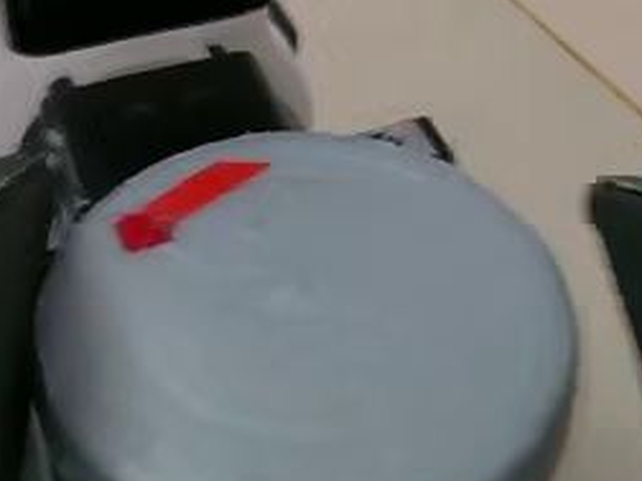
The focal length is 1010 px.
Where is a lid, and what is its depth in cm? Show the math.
Location: (306, 357)
Opposite edges: (39, 375), (574, 375)
Apparent span = 574 − 39 = 535 px
Real span ≈ 4.5 cm
Depth = focal length × real span / apparent span = 1010 × 4.5 / 535 = 8.5 cm
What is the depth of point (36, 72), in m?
0.155
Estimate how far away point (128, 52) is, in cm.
15.1
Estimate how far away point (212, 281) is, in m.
0.089
